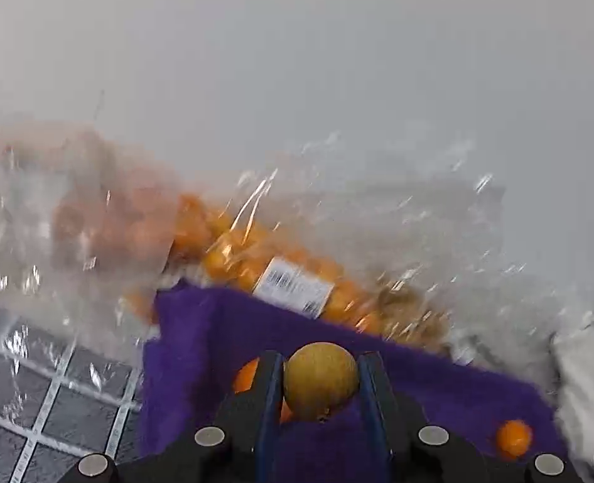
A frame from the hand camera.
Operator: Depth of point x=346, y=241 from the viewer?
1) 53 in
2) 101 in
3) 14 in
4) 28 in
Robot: 3
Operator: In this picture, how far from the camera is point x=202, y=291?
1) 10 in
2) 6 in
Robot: 1
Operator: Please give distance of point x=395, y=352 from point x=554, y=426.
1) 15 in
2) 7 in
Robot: 2
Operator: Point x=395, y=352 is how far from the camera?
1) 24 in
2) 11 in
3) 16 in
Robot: 2
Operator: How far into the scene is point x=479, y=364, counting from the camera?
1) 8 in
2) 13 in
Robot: 2
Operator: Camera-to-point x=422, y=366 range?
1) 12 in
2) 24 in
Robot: 1
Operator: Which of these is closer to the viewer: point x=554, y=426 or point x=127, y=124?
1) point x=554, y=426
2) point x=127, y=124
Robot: 1
